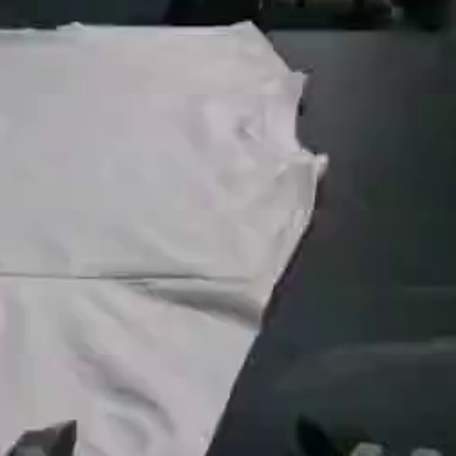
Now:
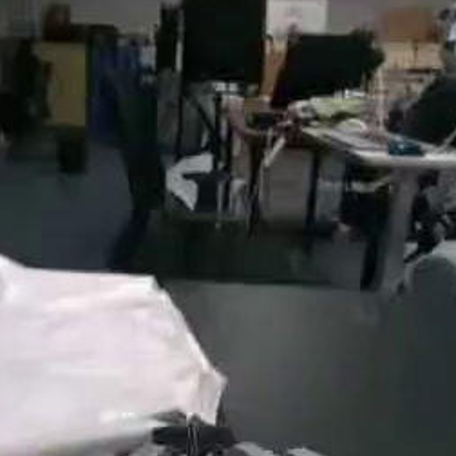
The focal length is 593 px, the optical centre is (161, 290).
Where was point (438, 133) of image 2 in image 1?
out of view
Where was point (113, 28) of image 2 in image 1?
out of view
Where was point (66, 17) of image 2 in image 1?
out of view
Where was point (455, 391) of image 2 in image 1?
out of view
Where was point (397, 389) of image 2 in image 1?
out of view
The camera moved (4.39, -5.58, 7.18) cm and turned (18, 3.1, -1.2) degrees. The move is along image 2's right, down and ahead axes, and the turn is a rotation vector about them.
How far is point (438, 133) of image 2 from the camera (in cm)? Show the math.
Same point in image 1: out of view, so can't triangulate
Depth by eye: about 175.3 cm
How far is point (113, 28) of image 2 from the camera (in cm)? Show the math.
Same point in image 1: out of view, so can't triangulate
Depth by eye: about 702.6 cm
